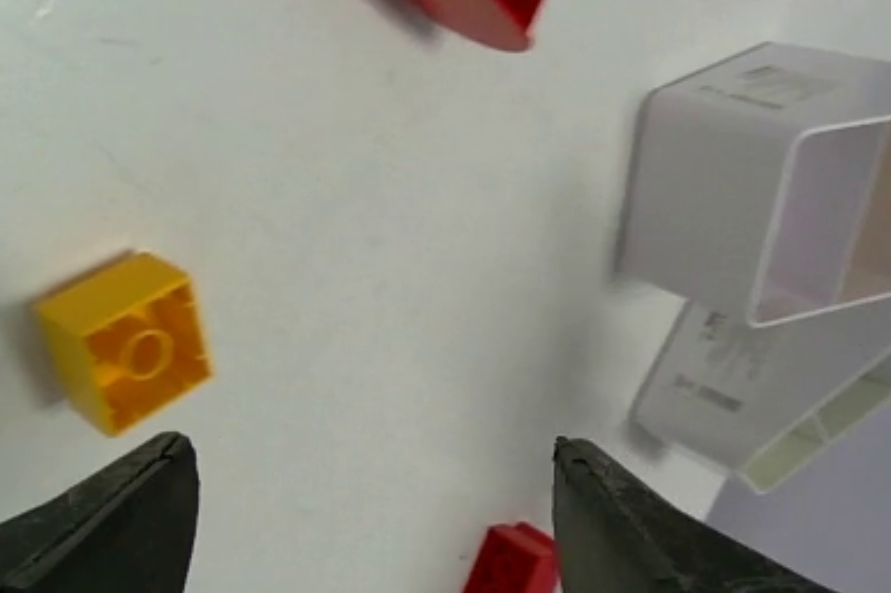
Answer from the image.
Question: Would the small yellow square plastic brick near column 123, row 333 go between two walls 2 cm apart?
Answer: no

Question: What's the range from the camera to the small yellow square plastic brick near column 123, row 333 (cm)? Reply in plain English.
Answer: Depth: 21.1 cm.

